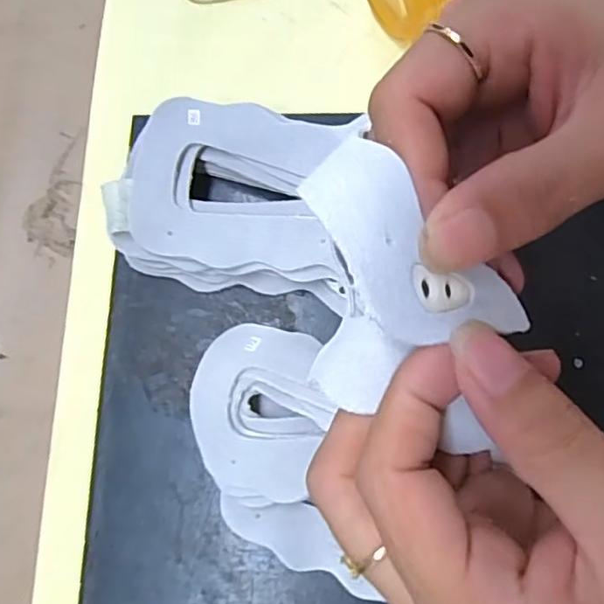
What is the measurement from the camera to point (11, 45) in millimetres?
349

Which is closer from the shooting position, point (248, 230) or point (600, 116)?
point (600, 116)

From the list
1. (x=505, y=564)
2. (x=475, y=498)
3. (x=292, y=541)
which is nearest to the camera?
(x=505, y=564)

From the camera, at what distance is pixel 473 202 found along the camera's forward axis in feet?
0.429

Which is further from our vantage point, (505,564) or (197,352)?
(197,352)

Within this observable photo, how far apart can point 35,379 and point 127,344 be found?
59 mm

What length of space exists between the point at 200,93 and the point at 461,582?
28.5 centimetres

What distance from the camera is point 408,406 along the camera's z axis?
13.7cm

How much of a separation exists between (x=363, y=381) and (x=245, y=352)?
127mm

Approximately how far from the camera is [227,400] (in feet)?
0.864

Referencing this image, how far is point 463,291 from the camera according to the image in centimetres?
14.3

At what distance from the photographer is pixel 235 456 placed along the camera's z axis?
26.7cm

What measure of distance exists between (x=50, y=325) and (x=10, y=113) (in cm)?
12.2

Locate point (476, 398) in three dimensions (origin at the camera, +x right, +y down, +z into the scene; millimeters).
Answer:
(39, 21, 134)

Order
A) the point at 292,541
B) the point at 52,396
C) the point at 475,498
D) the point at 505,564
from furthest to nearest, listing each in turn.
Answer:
1. the point at 52,396
2. the point at 292,541
3. the point at 475,498
4. the point at 505,564

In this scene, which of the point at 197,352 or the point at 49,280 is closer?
the point at 197,352

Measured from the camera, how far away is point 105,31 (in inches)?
13.64

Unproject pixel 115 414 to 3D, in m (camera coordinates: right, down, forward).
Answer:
(-0.082, 0.050, 0.289)

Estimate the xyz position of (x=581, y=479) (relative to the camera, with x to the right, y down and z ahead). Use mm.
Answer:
(58, 37, 122)

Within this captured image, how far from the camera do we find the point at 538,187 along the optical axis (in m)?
0.125

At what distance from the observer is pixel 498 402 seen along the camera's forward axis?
5.17 inches
